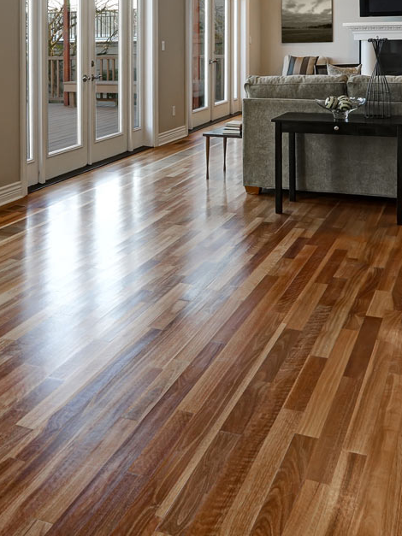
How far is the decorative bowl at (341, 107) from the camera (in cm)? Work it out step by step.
Endpoints: (316, 100), (364, 105)
Actual size ≈ 32.0 cm
Apparent size = √((364 - 316)² + (105 - 100)²) = 48 px
Focal length ≈ 810 px
Depth = focal length · actual size / apparent size = 810 · 32.0 / 48 = 540.0 cm
